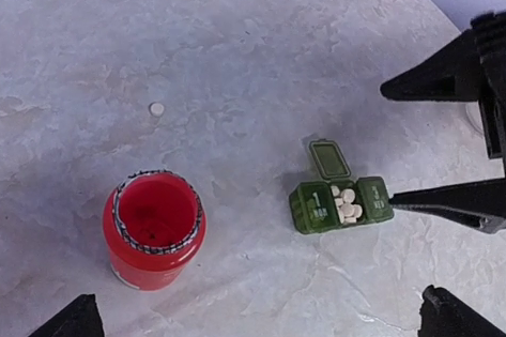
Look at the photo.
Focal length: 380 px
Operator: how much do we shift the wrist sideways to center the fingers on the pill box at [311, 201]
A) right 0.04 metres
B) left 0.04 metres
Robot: A
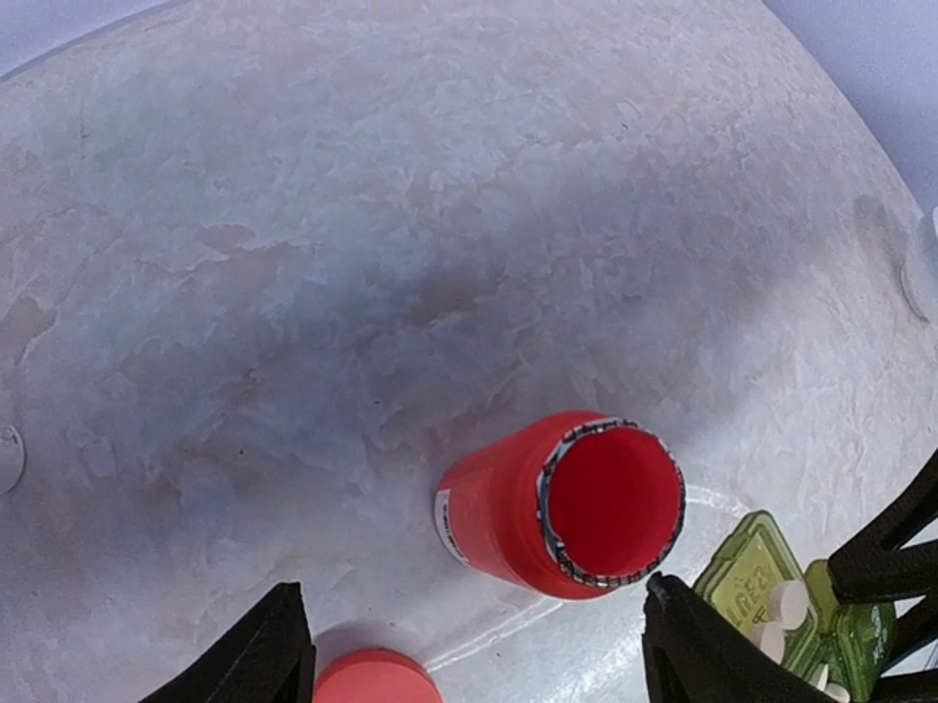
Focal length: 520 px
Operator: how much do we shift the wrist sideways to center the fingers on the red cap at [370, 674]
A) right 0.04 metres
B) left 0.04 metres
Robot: B
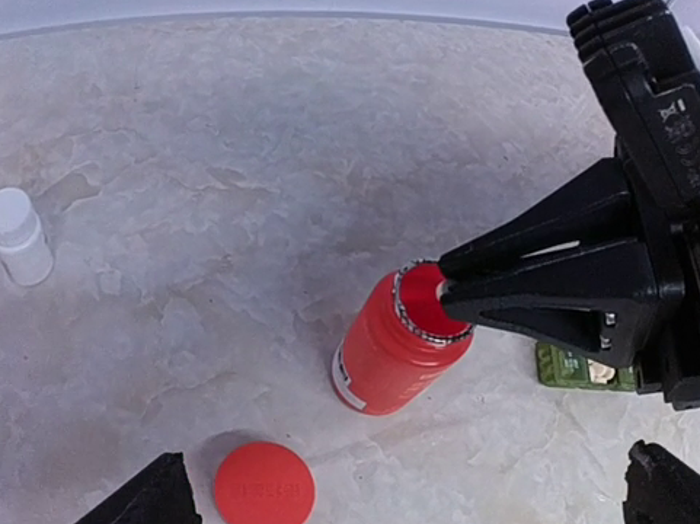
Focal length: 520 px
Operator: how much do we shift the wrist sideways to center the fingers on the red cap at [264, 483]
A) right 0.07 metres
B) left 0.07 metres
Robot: B
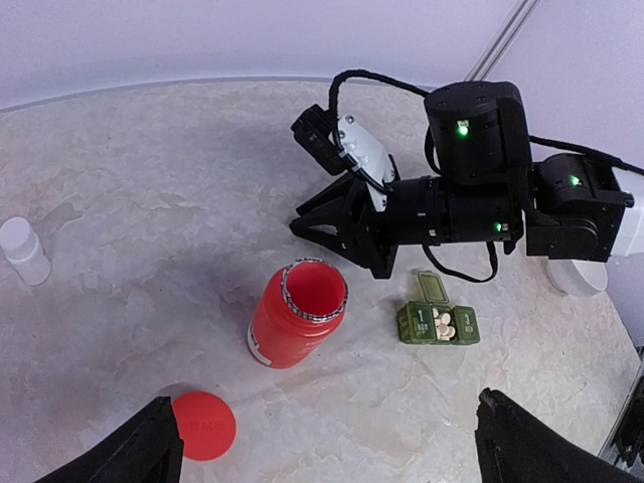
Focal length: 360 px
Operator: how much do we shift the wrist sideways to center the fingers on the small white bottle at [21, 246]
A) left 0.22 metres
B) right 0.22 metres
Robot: A
